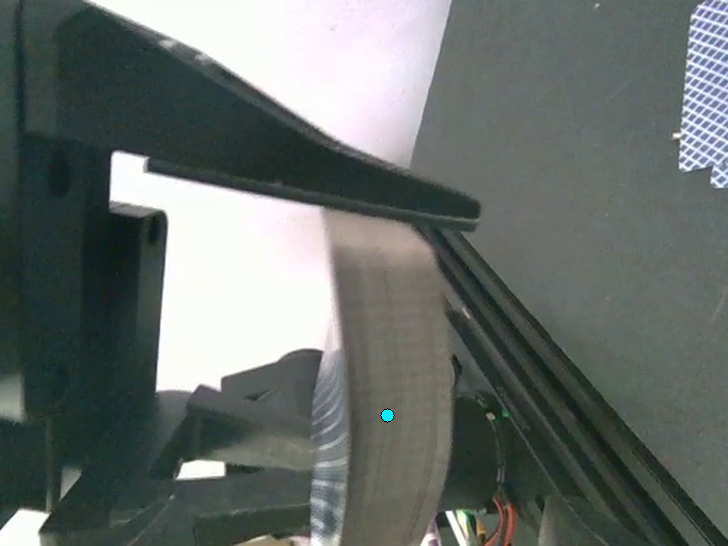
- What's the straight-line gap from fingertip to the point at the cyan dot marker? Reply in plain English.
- The gap between the jaw tips and the point at the cyan dot marker is about 1.0 in.
